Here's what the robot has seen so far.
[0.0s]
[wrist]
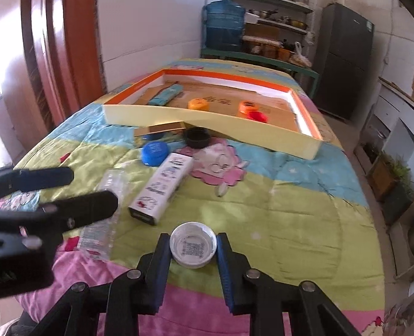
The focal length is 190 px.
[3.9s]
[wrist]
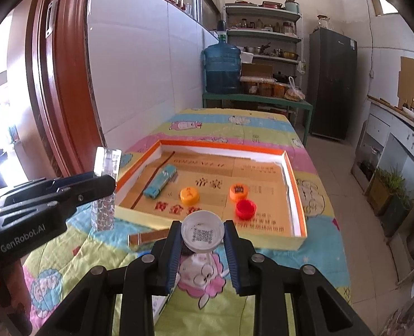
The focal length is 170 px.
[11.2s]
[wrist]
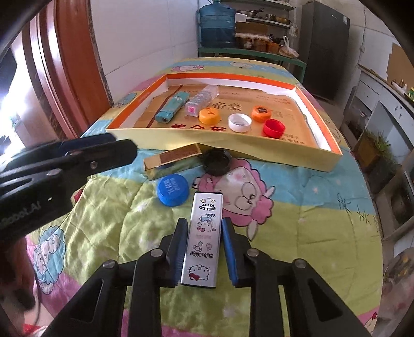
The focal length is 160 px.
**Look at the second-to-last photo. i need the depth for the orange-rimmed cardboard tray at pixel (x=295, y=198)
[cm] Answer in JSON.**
{"answer_cm": 24.1}

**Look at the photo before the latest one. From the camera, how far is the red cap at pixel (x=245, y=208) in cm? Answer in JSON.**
{"answer_cm": 24.4}

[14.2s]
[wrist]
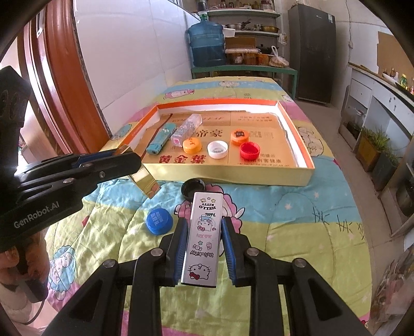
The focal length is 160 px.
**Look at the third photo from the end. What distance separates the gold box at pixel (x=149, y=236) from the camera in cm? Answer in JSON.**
{"answer_cm": 19.8}

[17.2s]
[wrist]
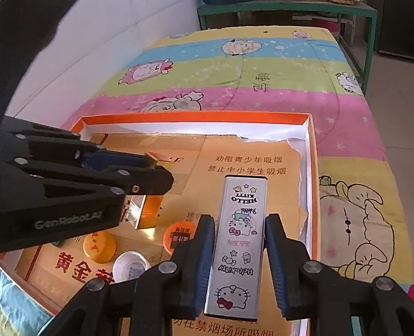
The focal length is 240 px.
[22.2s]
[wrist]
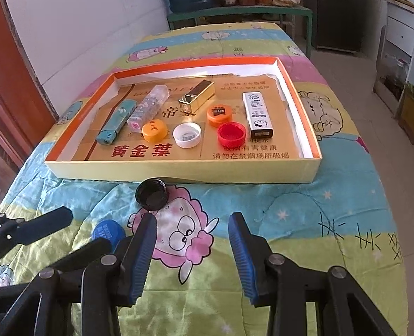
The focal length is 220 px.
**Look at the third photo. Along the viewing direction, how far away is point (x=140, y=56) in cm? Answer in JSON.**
{"answer_cm": 34.0}

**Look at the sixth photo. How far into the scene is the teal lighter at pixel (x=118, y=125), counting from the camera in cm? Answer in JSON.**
{"answer_cm": 25.9}

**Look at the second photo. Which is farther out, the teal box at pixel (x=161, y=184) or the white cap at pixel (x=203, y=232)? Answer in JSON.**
{"answer": "teal box"}

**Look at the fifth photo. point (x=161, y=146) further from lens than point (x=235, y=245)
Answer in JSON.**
{"answer": true}

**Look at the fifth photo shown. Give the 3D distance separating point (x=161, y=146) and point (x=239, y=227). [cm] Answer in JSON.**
{"answer_cm": 17.3}

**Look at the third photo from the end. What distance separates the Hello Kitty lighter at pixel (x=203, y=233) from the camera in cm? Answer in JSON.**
{"answer_cm": 11.3}

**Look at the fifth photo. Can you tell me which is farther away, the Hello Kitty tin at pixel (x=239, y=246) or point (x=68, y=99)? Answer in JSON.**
{"answer": "point (x=68, y=99)"}

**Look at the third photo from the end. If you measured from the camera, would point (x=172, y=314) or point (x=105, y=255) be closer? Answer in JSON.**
{"answer": "point (x=172, y=314)"}

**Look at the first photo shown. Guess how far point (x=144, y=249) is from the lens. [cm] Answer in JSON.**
{"answer_cm": 11.9}

